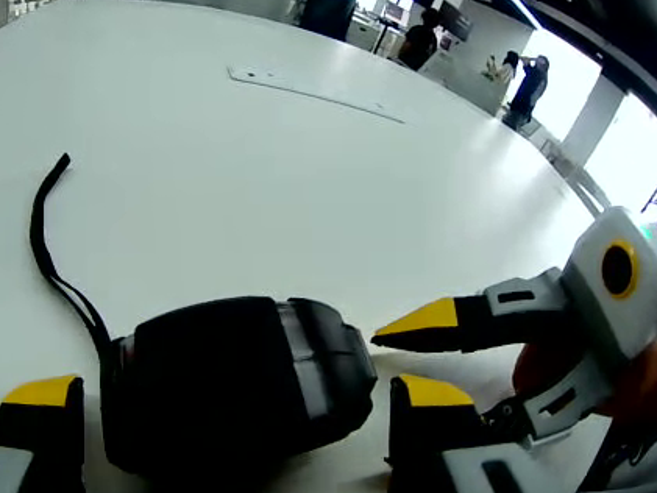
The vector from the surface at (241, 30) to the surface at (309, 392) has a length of 757 mm.
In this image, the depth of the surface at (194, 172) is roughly 224 mm.
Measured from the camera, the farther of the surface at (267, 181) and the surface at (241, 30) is the surface at (241, 30).
